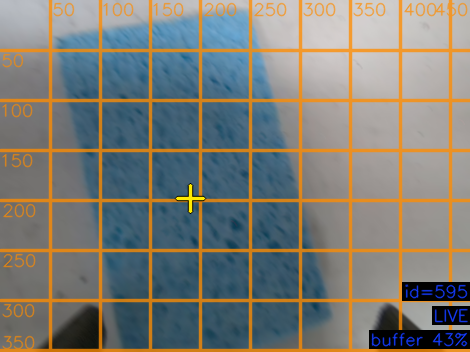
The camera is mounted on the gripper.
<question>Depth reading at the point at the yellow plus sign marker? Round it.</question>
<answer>around 11 cm</answer>
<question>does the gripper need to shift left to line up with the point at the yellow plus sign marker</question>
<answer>yes</answer>
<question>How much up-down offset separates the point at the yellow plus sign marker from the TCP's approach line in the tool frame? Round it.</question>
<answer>3 cm up</answer>
